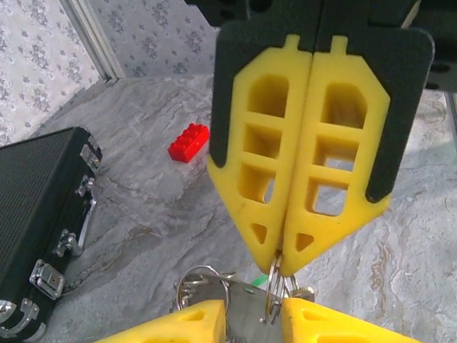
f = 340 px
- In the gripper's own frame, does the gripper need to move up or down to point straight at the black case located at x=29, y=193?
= down
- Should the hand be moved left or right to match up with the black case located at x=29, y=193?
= left
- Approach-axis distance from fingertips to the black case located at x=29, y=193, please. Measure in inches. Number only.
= 11.1
